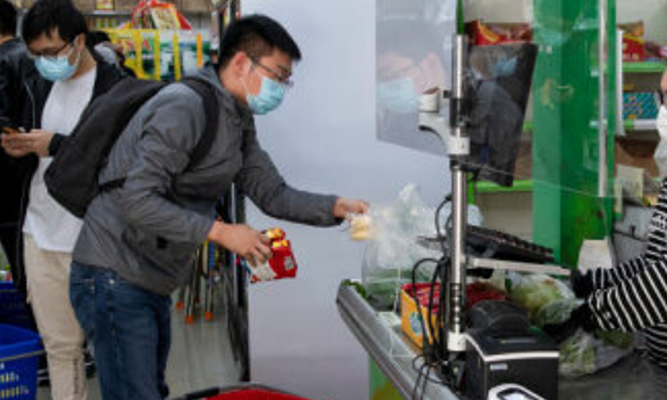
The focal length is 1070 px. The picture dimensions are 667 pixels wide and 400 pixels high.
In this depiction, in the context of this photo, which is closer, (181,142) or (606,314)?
(606,314)

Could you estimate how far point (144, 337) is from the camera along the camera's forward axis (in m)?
3.19

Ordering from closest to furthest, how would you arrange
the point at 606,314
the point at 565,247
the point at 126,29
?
the point at 606,314
the point at 565,247
the point at 126,29

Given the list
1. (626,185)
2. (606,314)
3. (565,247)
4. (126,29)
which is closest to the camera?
(626,185)

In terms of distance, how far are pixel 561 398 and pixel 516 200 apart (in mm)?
3070

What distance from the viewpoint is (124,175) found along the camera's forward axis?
3100 millimetres

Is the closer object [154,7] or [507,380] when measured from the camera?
[507,380]

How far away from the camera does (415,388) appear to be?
230 centimetres

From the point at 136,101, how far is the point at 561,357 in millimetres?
1501

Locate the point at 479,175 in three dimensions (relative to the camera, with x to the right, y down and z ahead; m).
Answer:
(0.32, -0.05, 2.38)

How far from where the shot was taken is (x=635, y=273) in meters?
2.43

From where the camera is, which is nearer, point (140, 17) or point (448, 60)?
point (448, 60)

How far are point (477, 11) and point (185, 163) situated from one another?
1004 mm

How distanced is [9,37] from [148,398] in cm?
310

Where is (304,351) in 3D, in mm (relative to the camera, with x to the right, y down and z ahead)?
(-120, 639, 4515)

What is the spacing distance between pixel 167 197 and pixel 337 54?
1612 millimetres

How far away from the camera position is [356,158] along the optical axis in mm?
4491

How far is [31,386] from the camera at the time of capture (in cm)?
468

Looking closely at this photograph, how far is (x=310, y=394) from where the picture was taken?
14.9 ft

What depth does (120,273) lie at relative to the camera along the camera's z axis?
3151 millimetres

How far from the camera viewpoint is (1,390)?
15.0 feet

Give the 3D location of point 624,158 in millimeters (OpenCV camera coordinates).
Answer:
(547, -78, 1987)

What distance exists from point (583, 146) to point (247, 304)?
3057 millimetres
